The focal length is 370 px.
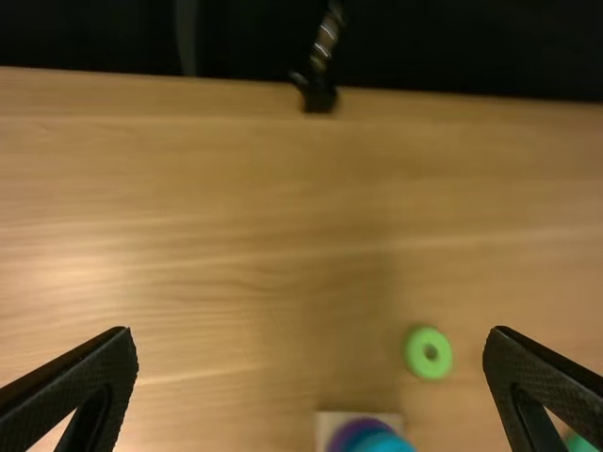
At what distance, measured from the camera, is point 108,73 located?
43.9 cm

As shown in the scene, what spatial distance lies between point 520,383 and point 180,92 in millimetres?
471

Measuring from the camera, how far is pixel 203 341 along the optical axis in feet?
1.160

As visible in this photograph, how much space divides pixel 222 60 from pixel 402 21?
276mm

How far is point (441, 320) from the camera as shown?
1.385 feet

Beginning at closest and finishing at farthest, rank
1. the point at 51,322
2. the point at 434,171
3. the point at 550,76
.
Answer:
the point at 51,322
the point at 434,171
the point at 550,76

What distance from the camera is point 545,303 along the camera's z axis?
1.530 feet

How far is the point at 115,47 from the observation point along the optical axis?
43.0 centimetres

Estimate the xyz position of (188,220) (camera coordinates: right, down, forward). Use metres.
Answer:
(-0.124, -0.004, 0.395)

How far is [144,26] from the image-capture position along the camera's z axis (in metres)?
0.412

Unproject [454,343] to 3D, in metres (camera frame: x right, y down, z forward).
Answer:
(0.170, 0.135, 0.416)

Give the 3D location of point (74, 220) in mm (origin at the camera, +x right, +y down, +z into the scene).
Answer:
(-230, -3, 367)

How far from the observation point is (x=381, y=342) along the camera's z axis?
1.299ft

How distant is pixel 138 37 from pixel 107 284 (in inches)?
11.13

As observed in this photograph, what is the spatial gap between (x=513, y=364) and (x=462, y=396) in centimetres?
38.2

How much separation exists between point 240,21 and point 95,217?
0.283m

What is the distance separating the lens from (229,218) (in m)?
0.407

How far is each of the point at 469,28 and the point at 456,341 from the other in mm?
469

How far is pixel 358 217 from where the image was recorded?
0.447m

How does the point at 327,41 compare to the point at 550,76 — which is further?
the point at 550,76

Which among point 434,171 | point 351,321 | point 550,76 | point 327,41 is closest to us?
point 351,321

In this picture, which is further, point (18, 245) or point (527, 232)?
point (527, 232)

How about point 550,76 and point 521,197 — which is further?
point 550,76
